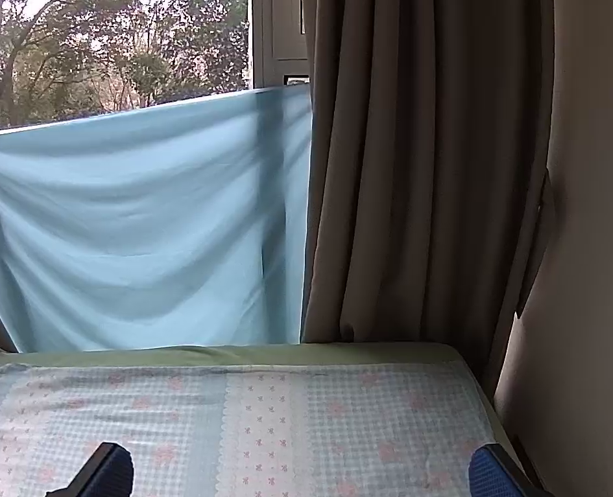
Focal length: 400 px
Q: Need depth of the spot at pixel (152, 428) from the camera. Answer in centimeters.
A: approx. 73.4 cm
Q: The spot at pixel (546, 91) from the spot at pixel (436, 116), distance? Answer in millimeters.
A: approx. 273 mm
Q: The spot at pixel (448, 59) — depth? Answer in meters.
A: approx. 0.771 m
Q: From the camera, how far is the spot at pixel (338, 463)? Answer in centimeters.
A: approx. 66.1 cm
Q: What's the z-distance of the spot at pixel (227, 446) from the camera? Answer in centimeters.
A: approx. 70.0 cm
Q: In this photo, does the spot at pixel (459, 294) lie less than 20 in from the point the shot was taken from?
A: no
